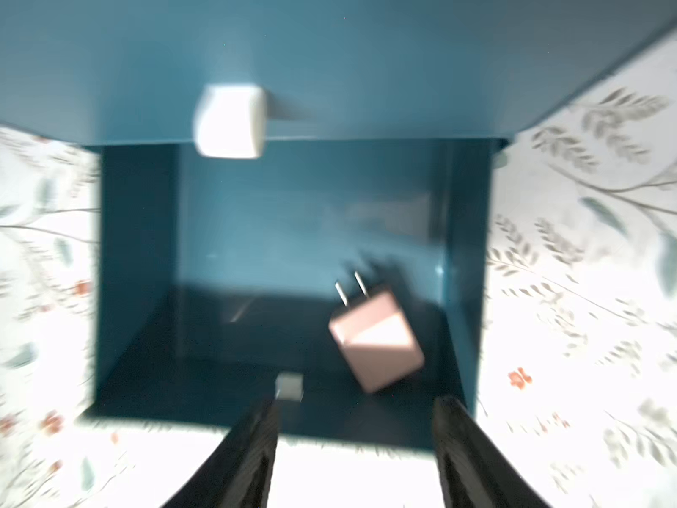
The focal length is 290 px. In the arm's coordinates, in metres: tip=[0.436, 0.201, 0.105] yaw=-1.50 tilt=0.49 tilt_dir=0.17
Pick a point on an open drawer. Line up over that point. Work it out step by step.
Open drawer: at (137, 263)
Spot straight below the gripper: (369, 348)
Offset right in the image ≈ -0.133 m
Offset up in the image ≈ 0.045 m
Image right, in the arm's axes = (cos(yaw), sin(yaw)) = (cos(-1.50), sin(-1.50)) = (0.071, -0.997)
Image up, in the arm's axes = (-sin(yaw), cos(yaw)) = (0.997, 0.071)
Move = offset right · image right + offset up · image up = -0.133 · (0.071, -0.997) + 0.045 · (0.997, 0.071) = (0.035, 0.136) m
Target = tip + move = (0.436, 0.201) + (0.035, 0.136) = (0.471, 0.337) m
Length of the move = √(0.035² + 0.136²) = 0.140 m
Already lined up (within 0.02 m)? 0.140 ≥ 0.02, so no
